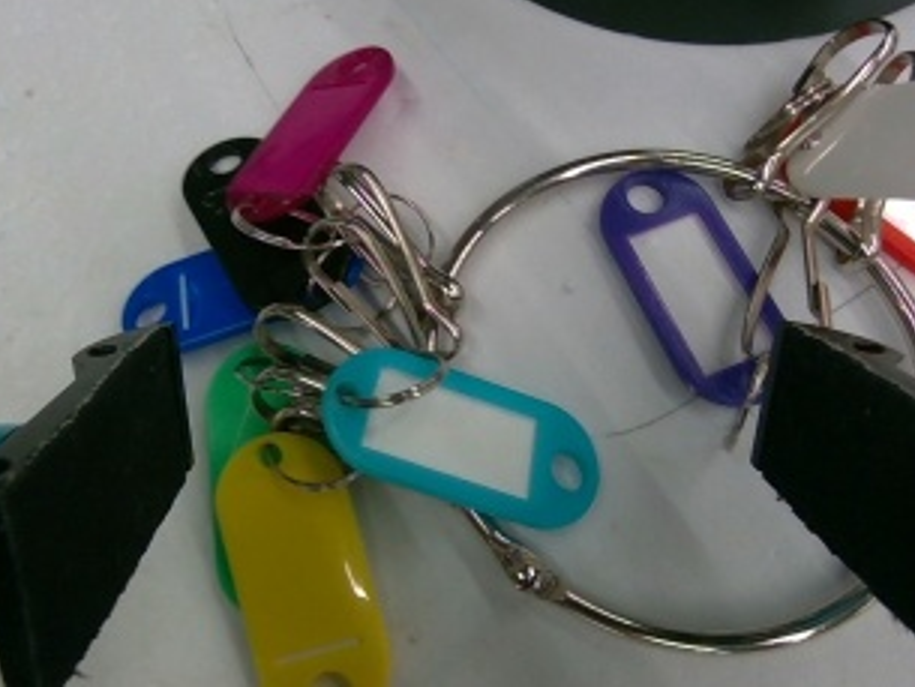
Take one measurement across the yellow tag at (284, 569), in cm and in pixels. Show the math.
Physical size ~ 2.1 cm
Opposite edges: (234, 582), (364, 549)
Apparent size = sqrt((364 - 234)**2 + (582 - 549)**2) = 134 px
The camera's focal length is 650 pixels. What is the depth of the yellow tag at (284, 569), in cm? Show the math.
Depth = focal length * physical size / apparent size = 650 * 2.1 / 134 = 10.2 cm
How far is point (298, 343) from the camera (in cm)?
12.1
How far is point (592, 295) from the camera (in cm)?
12.2
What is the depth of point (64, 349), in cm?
12.9
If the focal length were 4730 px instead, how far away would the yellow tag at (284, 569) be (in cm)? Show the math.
Depth = focal length * physical size / apparent size = 4730 * 2.1 / 134 = 74.1 cm
